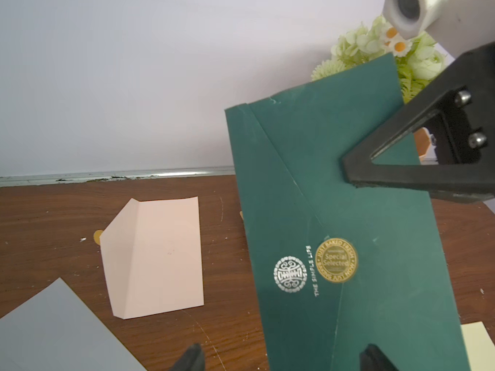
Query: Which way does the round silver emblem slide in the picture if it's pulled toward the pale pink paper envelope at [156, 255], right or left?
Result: left
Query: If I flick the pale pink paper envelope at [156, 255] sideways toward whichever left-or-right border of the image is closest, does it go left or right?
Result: left
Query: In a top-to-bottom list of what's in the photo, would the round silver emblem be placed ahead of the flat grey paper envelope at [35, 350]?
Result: yes
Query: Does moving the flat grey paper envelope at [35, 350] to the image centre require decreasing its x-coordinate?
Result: no
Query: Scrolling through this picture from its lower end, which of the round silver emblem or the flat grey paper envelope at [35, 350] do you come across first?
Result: the flat grey paper envelope
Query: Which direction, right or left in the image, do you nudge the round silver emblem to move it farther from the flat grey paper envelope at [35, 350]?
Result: right
